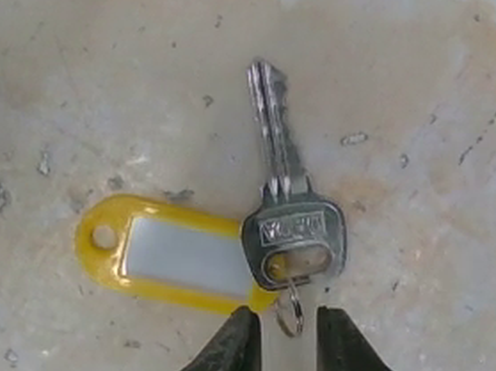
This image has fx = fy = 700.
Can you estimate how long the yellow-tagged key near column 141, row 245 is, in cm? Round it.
~4 centimetres
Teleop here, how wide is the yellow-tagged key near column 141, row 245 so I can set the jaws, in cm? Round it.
~2 centimetres
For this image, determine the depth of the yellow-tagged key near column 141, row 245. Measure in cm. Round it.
~16 centimetres
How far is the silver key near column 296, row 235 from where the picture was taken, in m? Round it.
~0.16 metres
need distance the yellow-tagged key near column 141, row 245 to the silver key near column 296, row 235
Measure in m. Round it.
~0.04 metres
